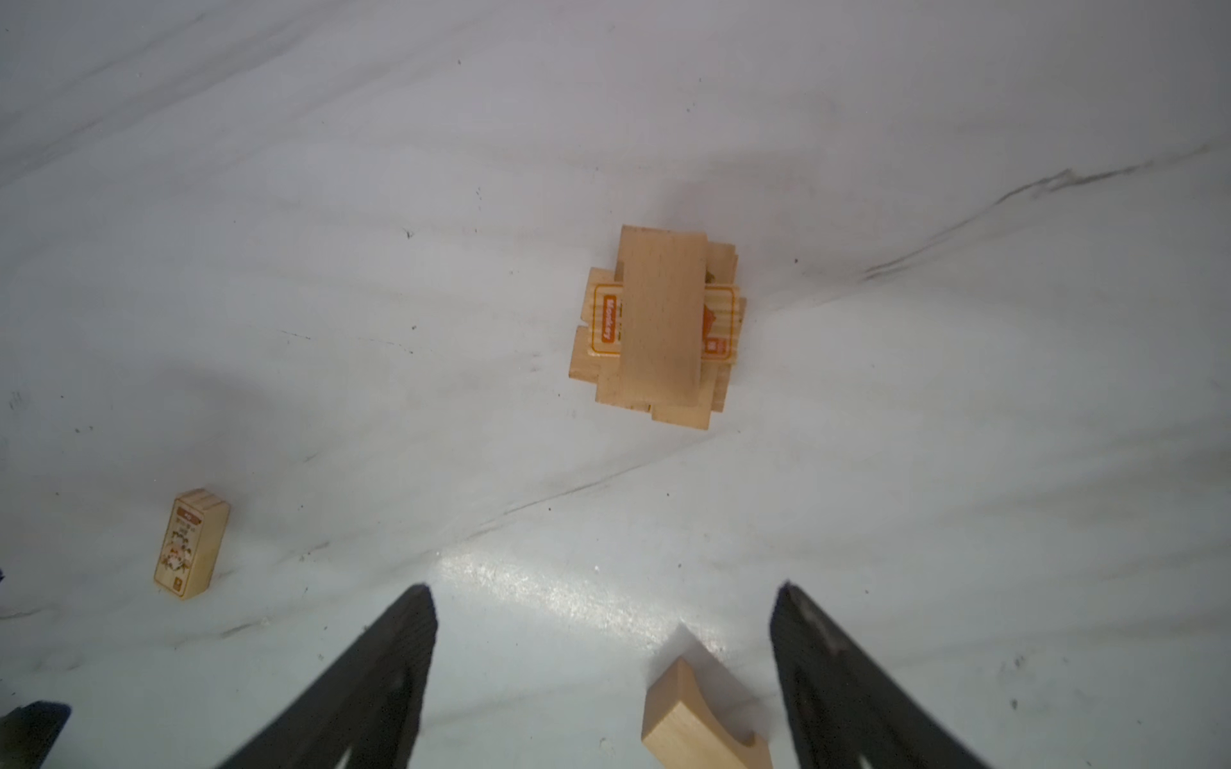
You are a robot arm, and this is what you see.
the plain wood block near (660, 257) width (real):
1.1in
